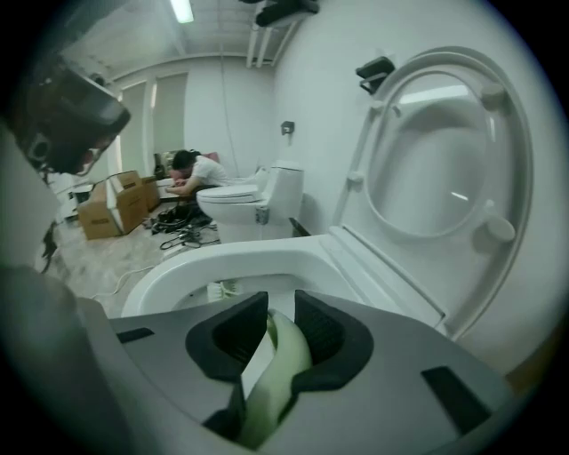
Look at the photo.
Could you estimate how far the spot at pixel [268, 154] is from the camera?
222.6cm, roughly.
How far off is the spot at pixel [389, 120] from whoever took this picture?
Approximately 21.3cm.
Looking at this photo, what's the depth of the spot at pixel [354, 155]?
I'd say 30.1cm.
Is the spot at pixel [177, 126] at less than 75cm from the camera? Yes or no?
no
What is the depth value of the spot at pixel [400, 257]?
It's 19.1cm away.
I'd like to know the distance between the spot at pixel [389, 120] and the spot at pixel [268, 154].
I'd say 233.0cm.
